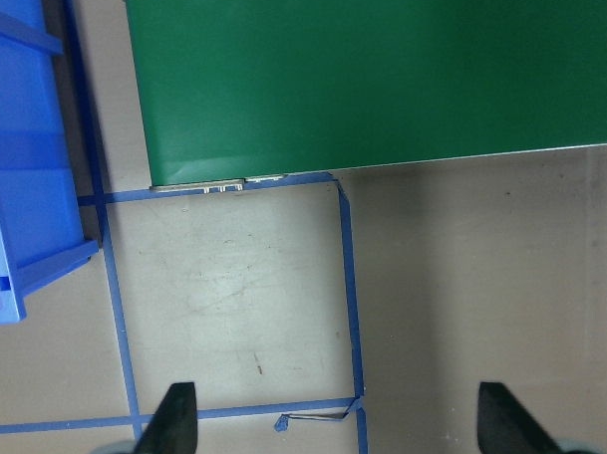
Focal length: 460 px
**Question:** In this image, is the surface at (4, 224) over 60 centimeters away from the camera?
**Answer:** No.

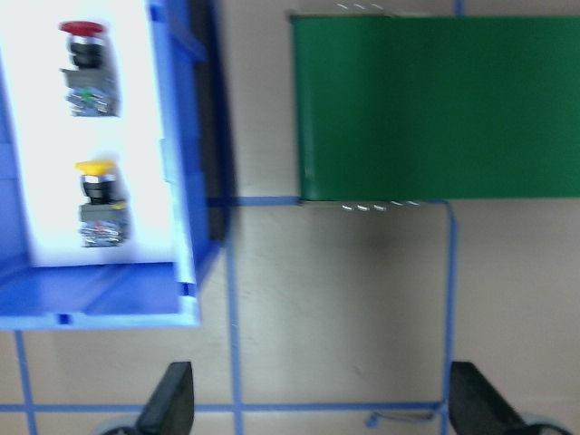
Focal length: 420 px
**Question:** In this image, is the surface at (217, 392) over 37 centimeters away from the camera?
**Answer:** Yes.

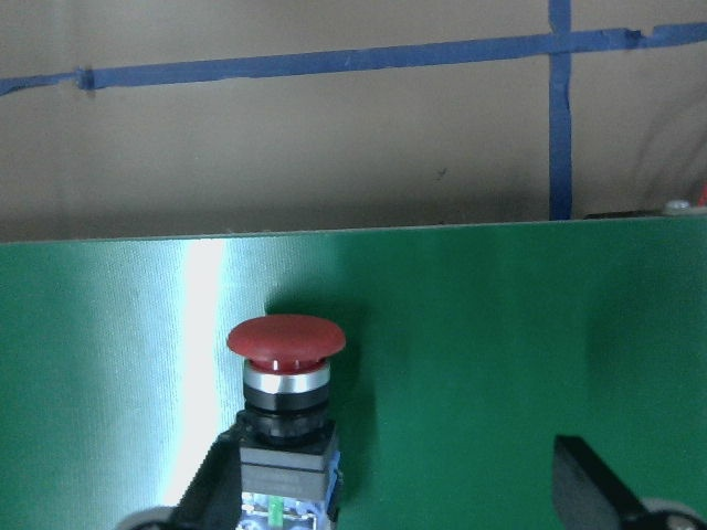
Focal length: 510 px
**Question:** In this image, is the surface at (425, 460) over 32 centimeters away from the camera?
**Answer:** No.

